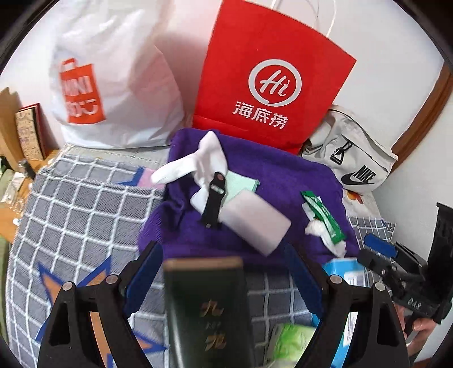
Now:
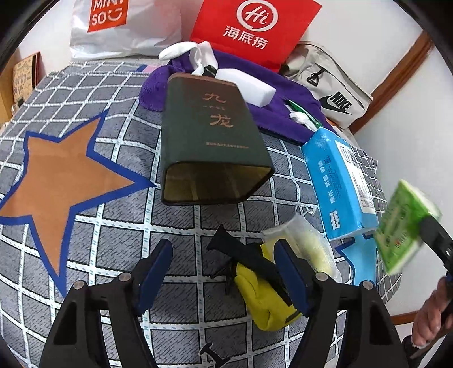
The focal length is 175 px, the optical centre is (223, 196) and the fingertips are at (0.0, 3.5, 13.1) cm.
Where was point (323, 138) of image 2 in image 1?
[332, 275]
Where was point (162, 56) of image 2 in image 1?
[157, 181]
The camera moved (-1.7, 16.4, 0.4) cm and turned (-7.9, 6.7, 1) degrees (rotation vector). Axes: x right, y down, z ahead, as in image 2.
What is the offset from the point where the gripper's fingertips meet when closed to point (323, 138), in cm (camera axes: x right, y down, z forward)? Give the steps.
In image 1: (332, 275)
Lens distortion: too large to triangulate
Depth ~ 21.2 cm
Right of the camera ~ 14.5 cm
Down from the camera ~ -8.5 cm
Offset = (right, down, depth) - fingertips = (14.5, -8.5, 21.2) - (0.0, 3.5, 13.1) = (14.5, -12.0, 8.1) cm
Would the fingertips close on that exact spot? no
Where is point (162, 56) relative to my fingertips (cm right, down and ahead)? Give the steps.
In image 1: (157, 181)
Lens distortion: too large to triangulate
Depth ~ 18.3 cm
Right of the camera ~ -9.0 cm
Down from the camera ~ -20.8 cm
Offset = (right, down, depth) - fingertips = (-9.0, -20.8, 18.3) - (0.0, 3.5, 13.1) = (-9.0, -24.3, 5.2) cm
Would the fingertips close on that exact spot? no
